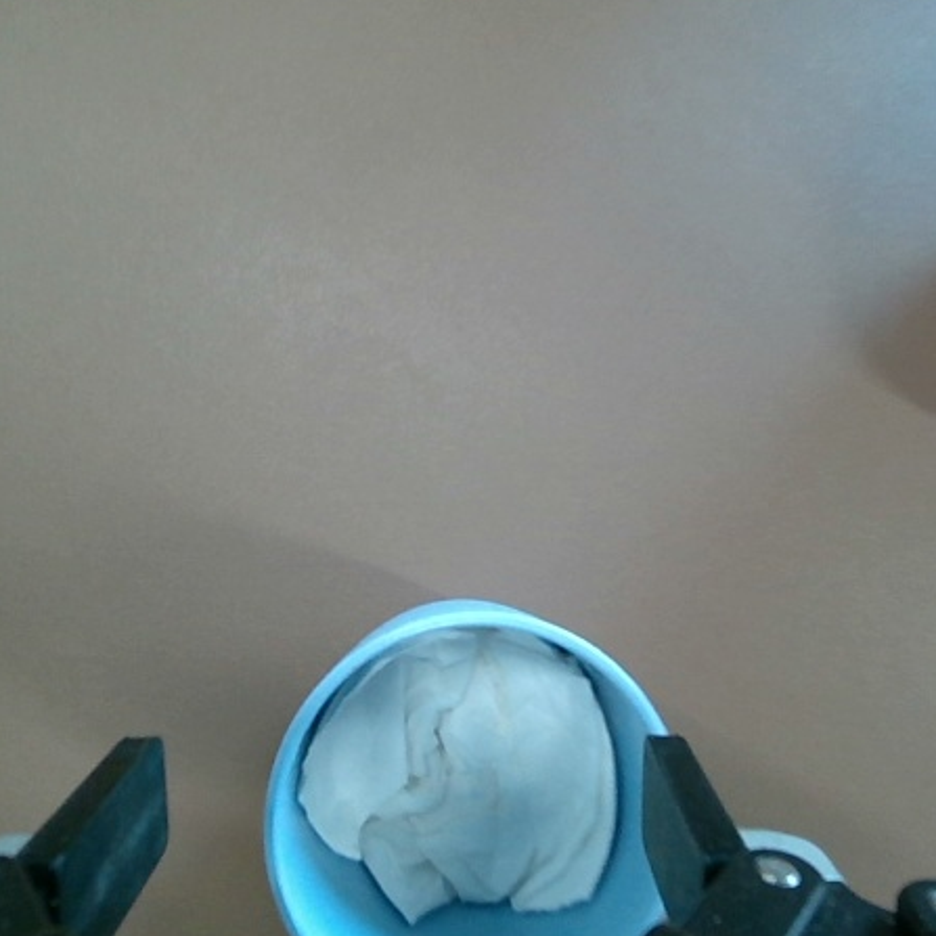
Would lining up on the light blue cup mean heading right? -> No
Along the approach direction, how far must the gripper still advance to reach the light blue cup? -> 1.7cm
